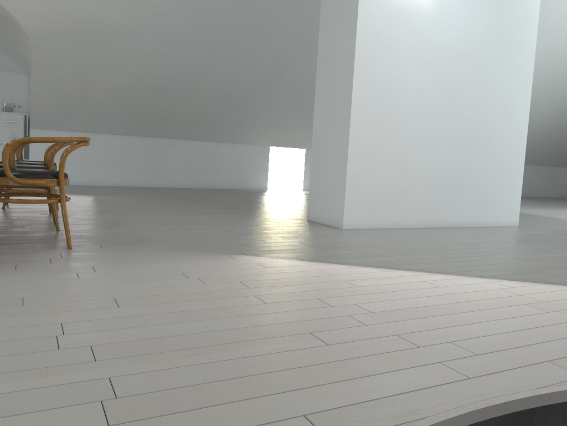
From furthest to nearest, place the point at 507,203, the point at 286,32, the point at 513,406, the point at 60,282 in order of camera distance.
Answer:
the point at 286,32 > the point at 507,203 > the point at 60,282 > the point at 513,406

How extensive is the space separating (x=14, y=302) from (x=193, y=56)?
19.8ft

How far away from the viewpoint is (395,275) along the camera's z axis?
2964 millimetres

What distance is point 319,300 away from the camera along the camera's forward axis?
234 centimetres

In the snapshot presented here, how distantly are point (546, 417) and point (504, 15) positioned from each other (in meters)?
5.30

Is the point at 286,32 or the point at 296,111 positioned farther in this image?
the point at 296,111

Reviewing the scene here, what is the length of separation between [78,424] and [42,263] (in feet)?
5.92

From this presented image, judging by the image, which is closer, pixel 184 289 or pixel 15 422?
pixel 15 422

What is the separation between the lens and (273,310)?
2151mm

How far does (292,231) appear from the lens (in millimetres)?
4567

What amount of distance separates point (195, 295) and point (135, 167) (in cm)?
702

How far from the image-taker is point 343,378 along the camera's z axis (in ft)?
4.98

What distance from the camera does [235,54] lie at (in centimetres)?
766

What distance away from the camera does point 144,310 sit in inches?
80.3

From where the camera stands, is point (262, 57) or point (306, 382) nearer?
point (306, 382)

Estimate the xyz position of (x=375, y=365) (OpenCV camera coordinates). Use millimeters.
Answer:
(304, 553, 1627)

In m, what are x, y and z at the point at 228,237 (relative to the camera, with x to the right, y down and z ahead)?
(-0.44, 0.32, 3.99)

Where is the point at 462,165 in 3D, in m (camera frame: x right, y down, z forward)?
(2.04, -0.37, 5.59)

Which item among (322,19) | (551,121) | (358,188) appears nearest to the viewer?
(358,188)

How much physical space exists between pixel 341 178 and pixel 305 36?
3.60 m

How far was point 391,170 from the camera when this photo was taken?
201 inches

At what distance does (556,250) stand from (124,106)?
6581mm

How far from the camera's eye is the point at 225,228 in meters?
4.49
